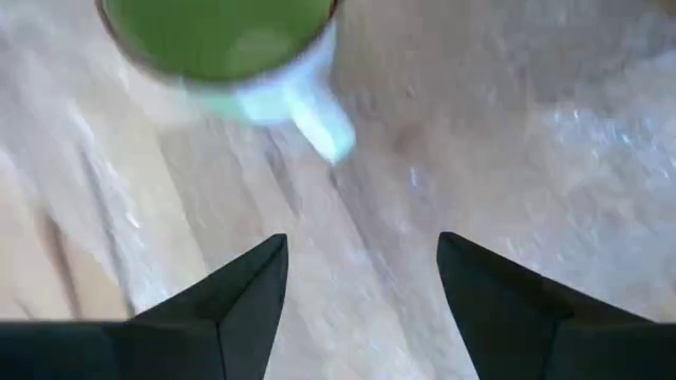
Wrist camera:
### distance from camera to point (431, 239)? Measure in centimetres. Just the number.
21.0

### What depth does the camera see point (380, 39) at? Measure in centimetres. Just the number.
21.9

### How far from the camera would you say point (449, 321) is? Measure in centimetres. Just the number.
20.7

### So how far away from us is point (131, 266) in this picture? Measure in centimetres. Just the number.
20.8

### Next, the distance between point (449, 321) and point (431, 239). Measure in centimetres. Just the number.
5.1

### Camera distance of point (198, 255)? Measure in centimetres. Just the number.
20.9

### distance from camera to point (573, 84)? Measure in centimetres. Just the number.
21.6

### What's the spatial distance between point (131, 266) and point (380, 39)? Measure in centimetres. Just the number.
21.0

